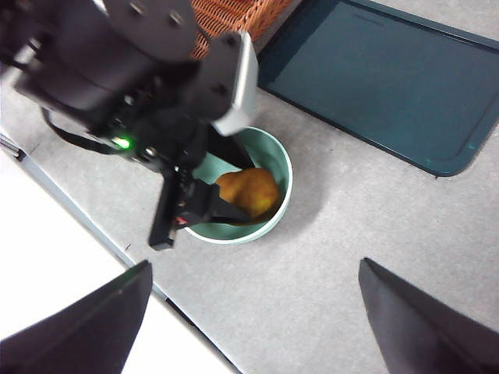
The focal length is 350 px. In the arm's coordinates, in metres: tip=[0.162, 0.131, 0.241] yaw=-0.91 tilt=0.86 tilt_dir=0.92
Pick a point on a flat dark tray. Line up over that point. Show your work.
Flat dark tray: at (383, 78)
Going straight down, the gripper lands at: (325, 323)
Error right in the image ≈ 0.085 m
Error up in the image ≈ 0.251 m
Image right, in the arm's axes = (cos(yaw), sin(yaw)) = (cos(-0.91), sin(-0.91)) = (0.614, -0.790)
Image up, in the arm's axes = (-sin(yaw), cos(yaw)) = (0.790, 0.614)
Move = error right × image right + error up × image up = 0.085 × (0.614, -0.790) + 0.251 × (0.790, 0.614) = (0.250, 0.087) m
New position = tip + move = (0.162, 0.131) + (0.250, 0.087) = (0.412, 0.218) m
Length of the move = √(0.250² + 0.087²) = 0.265 m
Lined up before the move (within 0.02 m)? 0.265 ≥ 0.02, so no
